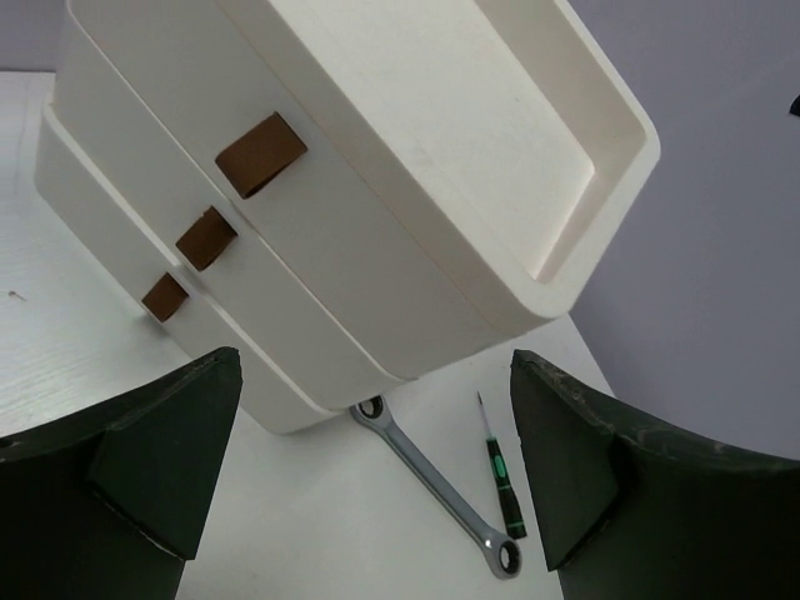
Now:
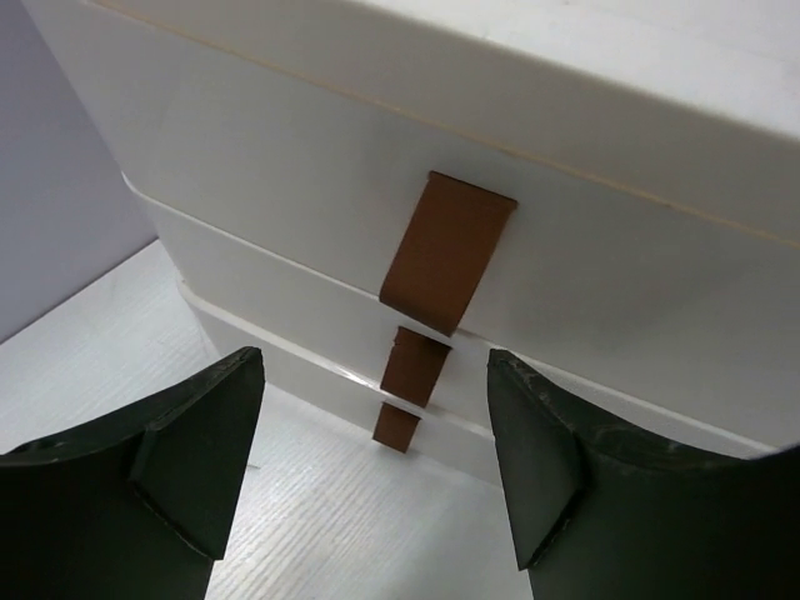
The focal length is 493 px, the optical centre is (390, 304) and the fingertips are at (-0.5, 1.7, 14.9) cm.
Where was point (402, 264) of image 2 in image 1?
[235, 149]
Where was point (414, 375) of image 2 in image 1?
[200, 245]
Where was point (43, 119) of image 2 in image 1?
out of view
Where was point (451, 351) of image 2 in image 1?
[236, 238]
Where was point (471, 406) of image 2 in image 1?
[229, 293]
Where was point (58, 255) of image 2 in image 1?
out of view
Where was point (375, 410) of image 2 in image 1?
[155, 276]
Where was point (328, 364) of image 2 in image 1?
[133, 215]
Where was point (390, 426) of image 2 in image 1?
[162, 294]
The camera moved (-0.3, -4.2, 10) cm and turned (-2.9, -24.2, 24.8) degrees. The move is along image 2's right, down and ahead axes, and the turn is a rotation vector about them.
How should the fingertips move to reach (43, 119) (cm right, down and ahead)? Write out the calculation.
Same point in image 1: out of view, so can't triangulate
Estimated depth ~ 24.9 cm
Right of the camera ~ -17.8 cm
Down from the camera ~ -9.5 cm
From the fingertips = (right, down, depth) - fingertips = (-17.8, -9.5, 24.9) - (-0.5, 1.7, 14.9) = (-17.3, -11.2, 10.0) cm
Between the fingers? no
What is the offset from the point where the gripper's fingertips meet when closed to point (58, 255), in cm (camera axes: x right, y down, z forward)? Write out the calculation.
Same point in image 1: out of view, so can't triangulate
Estimated depth ~ 30.0 cm
Right of the camera ~ -20.5 cm
Down from the camera ~ -3.0 cm
From the fingertips = (right, down, depth) - fingertips = (-20.5, -3.0, 30.0) - (-0.5, 1.7, 14.9) = (-20.0, -4.7, 15.1) cm
Between the fingers? no
